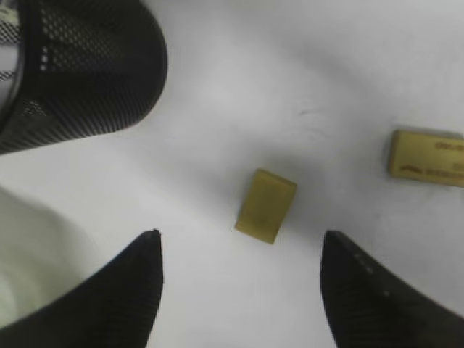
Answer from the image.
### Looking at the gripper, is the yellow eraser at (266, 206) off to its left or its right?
Right.

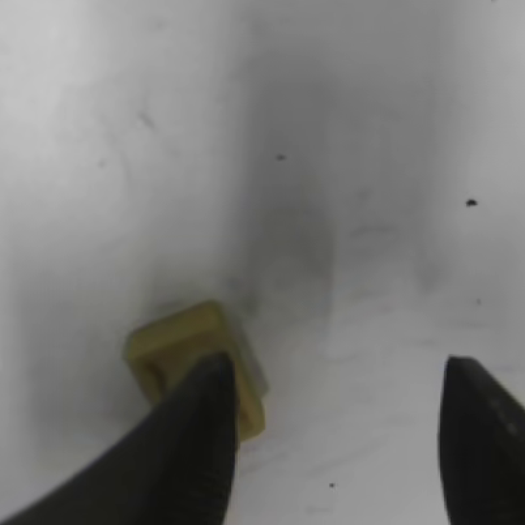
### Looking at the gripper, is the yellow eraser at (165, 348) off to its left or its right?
Left.

